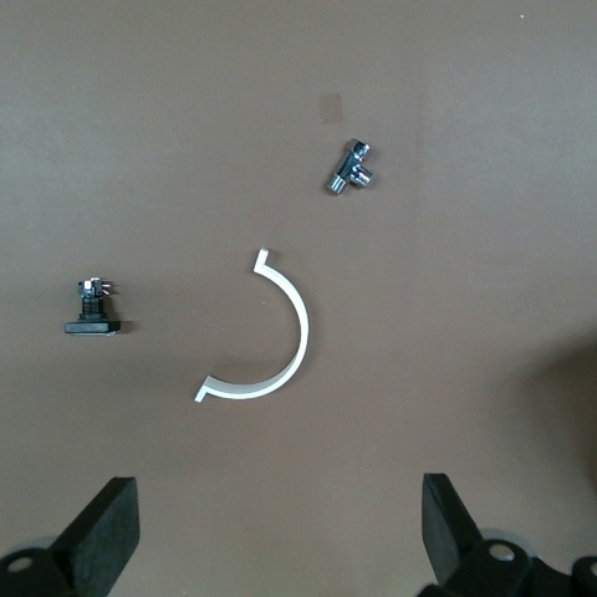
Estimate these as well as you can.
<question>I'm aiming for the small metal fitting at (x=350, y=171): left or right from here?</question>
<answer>Right.</answer>
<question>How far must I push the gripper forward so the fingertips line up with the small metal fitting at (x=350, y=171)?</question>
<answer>Estimated 36.3 cm.</answer>
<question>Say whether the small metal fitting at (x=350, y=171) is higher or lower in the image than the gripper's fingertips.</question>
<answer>In the image, the small metal fitting at (x=350, y=171) appears higher than the gripper's fingertips.</answer>
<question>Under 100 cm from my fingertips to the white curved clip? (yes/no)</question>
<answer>Yes</answer>
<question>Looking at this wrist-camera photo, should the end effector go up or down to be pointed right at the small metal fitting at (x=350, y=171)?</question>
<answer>Go up to aim at the small metal fitting at (x=350, y=171).</answer>
